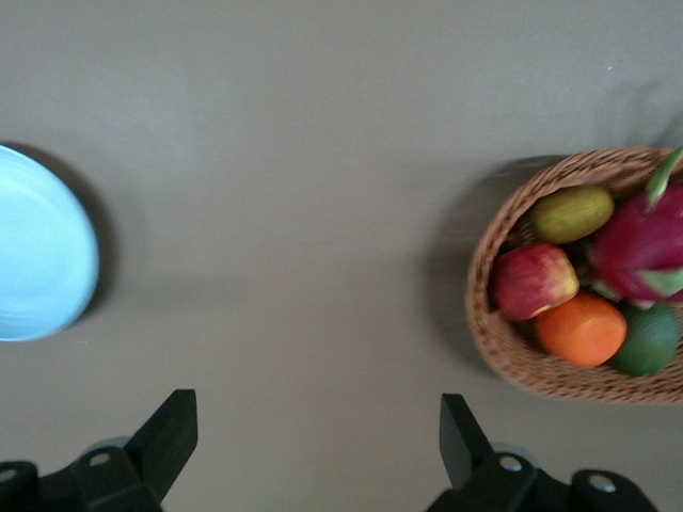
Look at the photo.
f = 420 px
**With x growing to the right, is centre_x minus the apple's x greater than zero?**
no

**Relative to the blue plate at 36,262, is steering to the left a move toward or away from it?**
toward

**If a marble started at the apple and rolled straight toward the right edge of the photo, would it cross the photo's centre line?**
no

